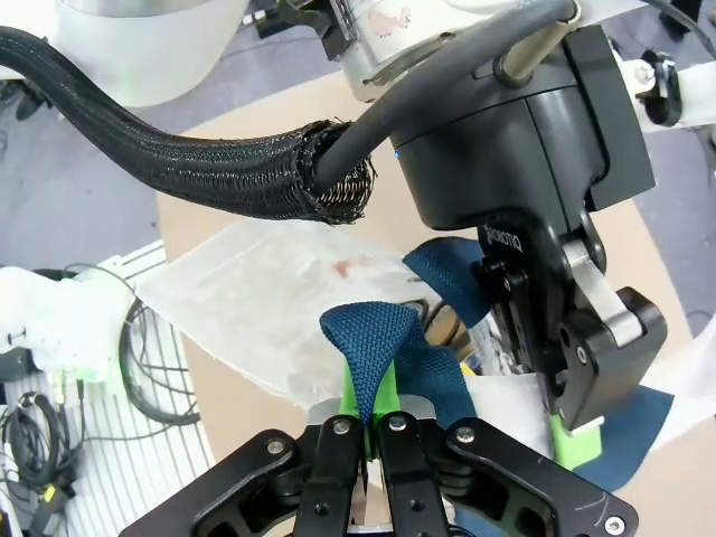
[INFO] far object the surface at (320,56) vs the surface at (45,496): The surface at (320,56).
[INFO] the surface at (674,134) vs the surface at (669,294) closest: The surface at (669,294).
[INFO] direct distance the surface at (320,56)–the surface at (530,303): 182 cm.
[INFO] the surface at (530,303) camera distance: 14 cm.
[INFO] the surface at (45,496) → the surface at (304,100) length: 85 cm.
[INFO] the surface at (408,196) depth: 49 cm.
